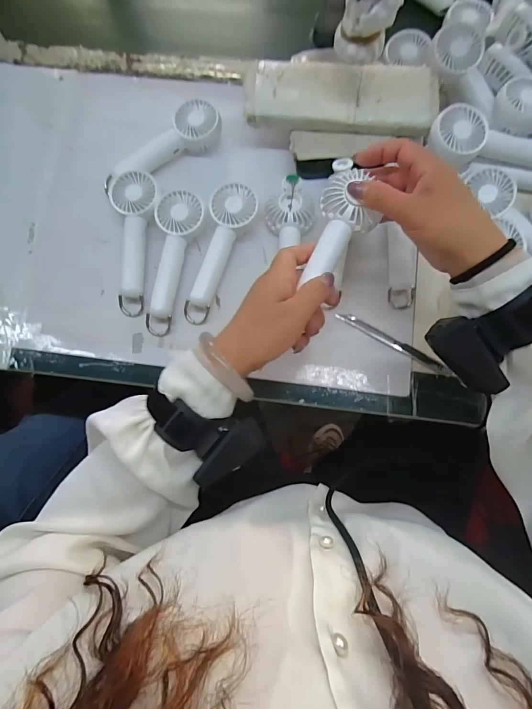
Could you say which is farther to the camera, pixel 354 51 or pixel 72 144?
pixel 72 144

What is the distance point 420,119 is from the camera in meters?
0.405

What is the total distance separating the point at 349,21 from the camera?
336 millimetres

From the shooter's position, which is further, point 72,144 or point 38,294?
point 72,144

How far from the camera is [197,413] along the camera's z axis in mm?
298

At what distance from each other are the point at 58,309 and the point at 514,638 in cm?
48.9

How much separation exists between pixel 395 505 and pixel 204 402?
0.226 m

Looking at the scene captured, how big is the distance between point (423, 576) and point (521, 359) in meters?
0.178

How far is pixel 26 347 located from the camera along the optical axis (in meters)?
0.425

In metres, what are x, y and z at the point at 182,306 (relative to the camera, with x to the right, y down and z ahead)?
(-0.096, -0.055, 0.421)

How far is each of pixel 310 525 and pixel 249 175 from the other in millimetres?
400

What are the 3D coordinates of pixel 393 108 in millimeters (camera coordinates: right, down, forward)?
(142, -275, 409)

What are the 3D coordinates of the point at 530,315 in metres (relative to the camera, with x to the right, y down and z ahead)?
(0.194, -0.028, 0.269)

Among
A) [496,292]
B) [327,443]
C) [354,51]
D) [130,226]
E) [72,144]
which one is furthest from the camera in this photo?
[327,443]

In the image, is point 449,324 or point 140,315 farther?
point 140,315

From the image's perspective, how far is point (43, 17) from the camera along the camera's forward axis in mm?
1153

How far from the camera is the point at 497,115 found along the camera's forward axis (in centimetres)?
39.4

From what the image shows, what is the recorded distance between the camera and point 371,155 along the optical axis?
0.327 m

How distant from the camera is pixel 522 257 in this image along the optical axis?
0.899 ft

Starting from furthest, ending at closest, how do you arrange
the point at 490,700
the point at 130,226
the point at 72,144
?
1. the point at 72,144
2. the point at 130,226
3. the point at 490,700

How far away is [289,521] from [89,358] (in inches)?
11.40

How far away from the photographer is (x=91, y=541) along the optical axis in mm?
279

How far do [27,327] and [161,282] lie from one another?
170 millimetres
